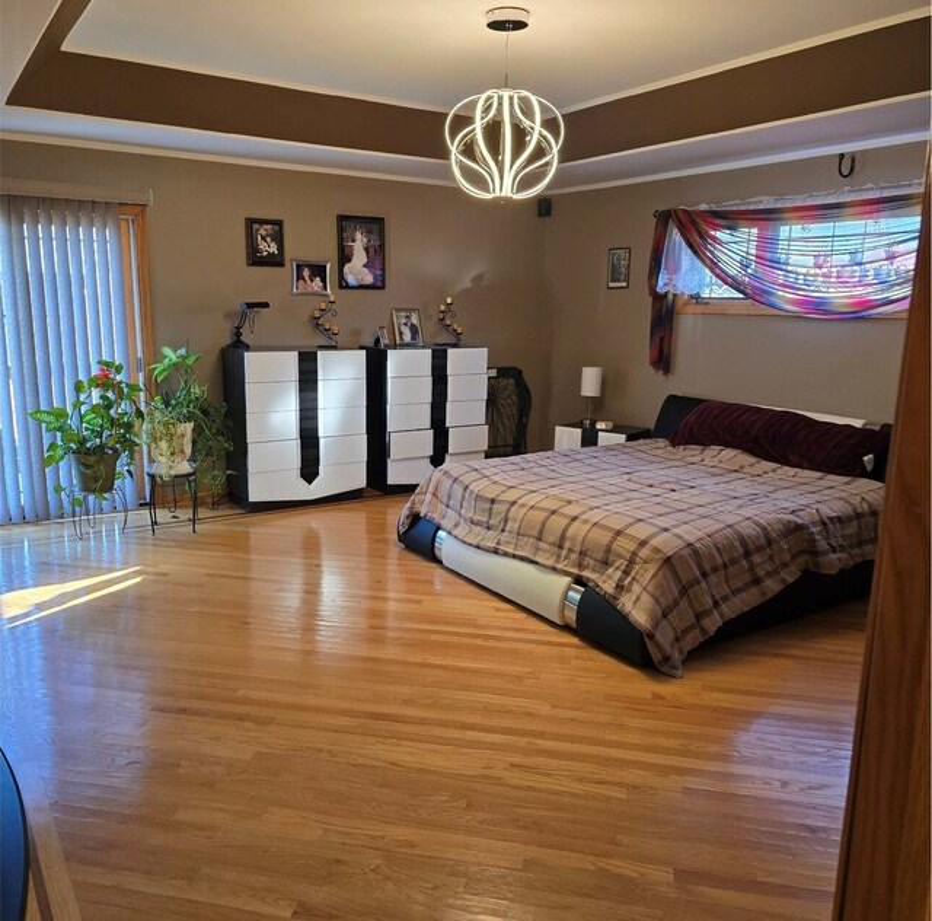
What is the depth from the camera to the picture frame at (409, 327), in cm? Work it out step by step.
Opposite edges: (407, 308), (407, 347)
Physical span across the view ≈ 29.9 cm
Span in the image = 347 - 308 = 39 px
Focal length ≈ 800 px
Depth = focal length · physical span / span in the image = 800 · 29.9 / 39 = 613.3 cm
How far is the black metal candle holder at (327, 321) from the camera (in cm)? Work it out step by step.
Opposite edges: (329, 293), (335, 347)
Physical span across the view ≈ 40.0 cm
Span in the image = √((335 - 329)² + (347 - 293)²) = 54 px
Depth = focal length · physical span / span in the image = 800 · 40.0 / 54 = 592.6 cm
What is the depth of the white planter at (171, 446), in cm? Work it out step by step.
Opposite edges: (166, 421), (166, 479)
Physical span across the view ≈ 35.7 cm
Span in the image = 479 - 421 = 58 px
Depth = focal length · physical span / span in the image = 800 · 35.7 / 58 = 492.4 cm
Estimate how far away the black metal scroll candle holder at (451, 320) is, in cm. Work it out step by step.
Opposite edges: (445, 297), (460, 344)
Physical span across the view ≈ 39.7 cm
Span in the image = √((460 - 445)² + (344 - 297)²) = 49 px
Depth = focal length · physical span / span in the image = 800 · 39.7 / 49 = 648.2 cm
